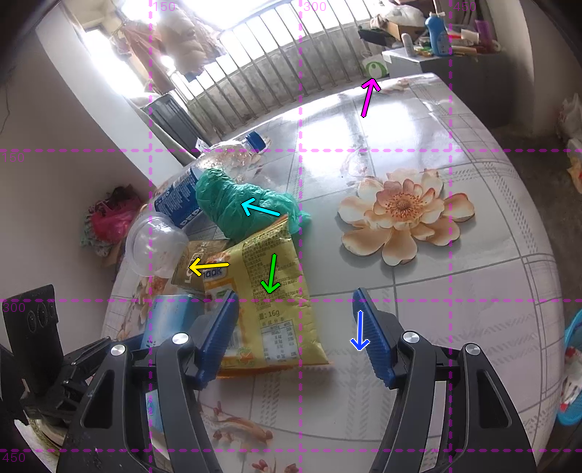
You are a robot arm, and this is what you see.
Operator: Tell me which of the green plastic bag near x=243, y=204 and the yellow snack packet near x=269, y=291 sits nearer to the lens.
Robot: The yellow snack packet
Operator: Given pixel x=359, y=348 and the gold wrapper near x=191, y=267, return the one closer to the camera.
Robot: Pixel x=359, y=348
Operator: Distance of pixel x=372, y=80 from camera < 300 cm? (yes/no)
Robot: Yes
